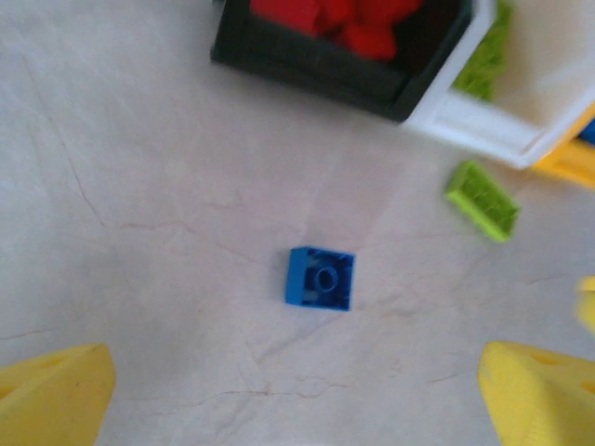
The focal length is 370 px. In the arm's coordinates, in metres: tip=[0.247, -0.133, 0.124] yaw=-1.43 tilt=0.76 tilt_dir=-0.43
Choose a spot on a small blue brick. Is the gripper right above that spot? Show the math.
Small blue brick: at (320, 278)
Where the gripper would land: (198, 324)
Error right in the image ≈ 0.059 m
Error up in the image ≈ 0.023 m
Image right, in the arm's axes = (cos(yaw), sin(yaw)) = (cos(-1.43), sin(-1.43)) = (0.140, -0.990)
Image up, in the arm's axes = (-sin(yaw), cos(yaw)) = (0.990, 0.140)
Move = error right · image right + error up · image up = 0.059 · (0.140, -0.990) + 0.023 · (0.990, 0.140) = (0.031, -0.055) m
New position = tip + move = (0.247, -0.133) + (0.031, -0.055) = (0.278, -0.188) m
Length of the move = √(0.031² + (-0.055)²) = 0.063 m
Lined up (within 0.02 m)? 0.063 ≥ 0.02, so no
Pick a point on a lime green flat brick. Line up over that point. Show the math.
Lime green flat brick: at (481, 199)
Where the gripper would land: (198, 324)
Error right in the image ≈ 0.200 m
Error up in the image ≈ 0.080 m
Image right, in the arm's axes = (cos(yaw), sin(yaw)) = (cos(-1.43), sin(-1.43)) = (0.140, -0.990)
Image up, in the arm's axes = (-sin(yaw), cos(yaw)) = (0.990, 0.140)
Move = error right · image right + error up · image up = 0.200 · (0.140, -0.990) + 0.080 · (0.990, 0.140) = (0.107, -0.187) m
New position = tip + move = (0.247, -0.133) + (0.107, -0.187) = (0.354, -0.320) m
Length of the move = √(0.107² + (-0.187)²) = 0.215 m
Lined up before the move (within 0.02 m)? 0.215 ≥ 0.02, so no
